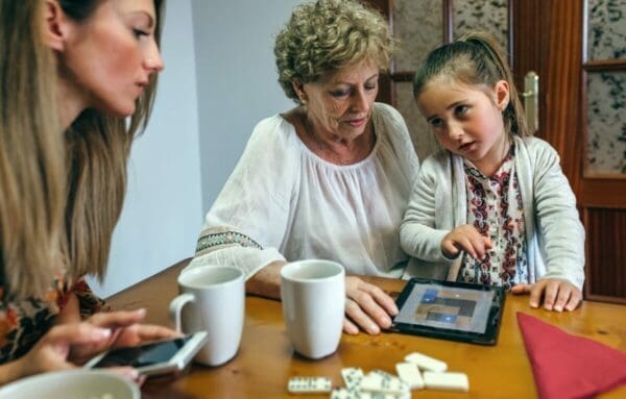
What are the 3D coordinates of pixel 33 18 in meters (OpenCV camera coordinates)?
(-0.35, -0.23, 0.71)

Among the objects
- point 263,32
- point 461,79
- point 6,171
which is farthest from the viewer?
point 263,32

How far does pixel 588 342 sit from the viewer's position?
80cm

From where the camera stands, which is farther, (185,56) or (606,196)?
(185,56)

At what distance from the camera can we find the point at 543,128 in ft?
7.57

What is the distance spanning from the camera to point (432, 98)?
1329 millimetres

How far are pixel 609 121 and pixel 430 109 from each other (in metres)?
1.29

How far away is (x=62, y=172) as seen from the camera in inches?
30.6

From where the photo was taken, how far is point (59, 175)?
2.51 feet

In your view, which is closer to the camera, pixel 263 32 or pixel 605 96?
pixel 605 96

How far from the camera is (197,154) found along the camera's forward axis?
10.3 ft

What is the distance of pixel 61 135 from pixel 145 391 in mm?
366

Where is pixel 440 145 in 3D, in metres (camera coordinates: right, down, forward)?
(0.33, -0.14, 1.45)

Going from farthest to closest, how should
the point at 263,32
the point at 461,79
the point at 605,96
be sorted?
the point at 263,32
the point at 605,96
the point at 461,79

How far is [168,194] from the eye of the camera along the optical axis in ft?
9.45

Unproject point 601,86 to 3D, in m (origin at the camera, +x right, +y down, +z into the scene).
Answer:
(1.16, -0.45, 2.23)

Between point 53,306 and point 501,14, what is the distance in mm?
2072

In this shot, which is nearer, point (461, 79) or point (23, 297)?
point (23, 297)

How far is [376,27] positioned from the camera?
1337 mm

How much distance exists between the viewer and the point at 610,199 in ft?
7.48

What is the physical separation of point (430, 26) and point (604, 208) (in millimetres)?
1058

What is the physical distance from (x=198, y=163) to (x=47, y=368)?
253 centimetres

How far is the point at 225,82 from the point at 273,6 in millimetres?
481
